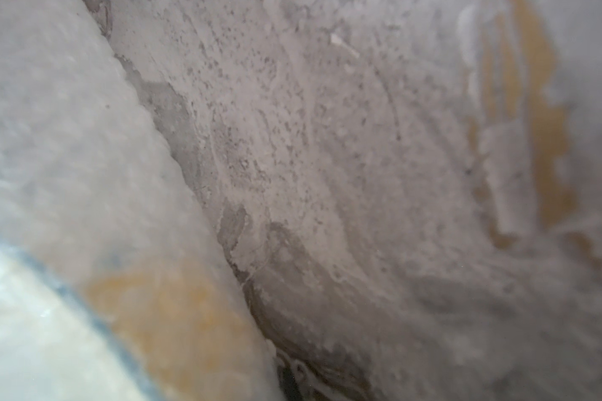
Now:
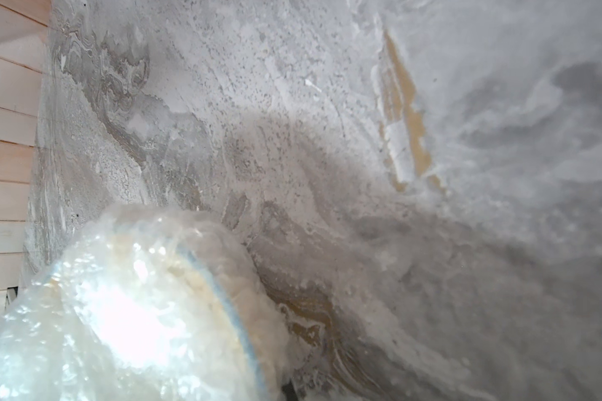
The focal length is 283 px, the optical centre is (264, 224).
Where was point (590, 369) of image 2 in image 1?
out of view
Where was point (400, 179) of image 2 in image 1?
[505, 227]
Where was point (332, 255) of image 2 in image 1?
[371, 318]
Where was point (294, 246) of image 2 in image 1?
[314, 293]
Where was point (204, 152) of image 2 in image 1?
[188, 141]
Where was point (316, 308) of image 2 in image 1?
[346, 381]
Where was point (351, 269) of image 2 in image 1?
[402, 346]
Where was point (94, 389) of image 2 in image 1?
out of view
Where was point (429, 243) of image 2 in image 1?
[554, 347]
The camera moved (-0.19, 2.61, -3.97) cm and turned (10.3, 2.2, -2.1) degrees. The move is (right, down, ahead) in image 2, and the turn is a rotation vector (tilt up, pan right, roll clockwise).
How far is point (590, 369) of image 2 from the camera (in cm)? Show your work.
Match in image 1: out of view, so can't triangulate
Depth by eye ≈ 6.6 cm
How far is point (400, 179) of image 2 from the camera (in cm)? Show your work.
Match in image 1: (505, 227)
Lens distortion: small
With the camera's turn undone = (505, 227) rotated by (-10.3, -2.2, 2.1) degrees = (490, 286)
Shift in y = 286 - 179 = 107 px
Pixels from centre = 286 - 224 = 62 px
Depth = (focal length * move down - pixels from centre * move ahead) / shift = (283 * 2.61 - 62 * (-3.97)) / 107 = (738.63 - (-246.14)) / 107 = 984.77 / 107 = 9.2 cm
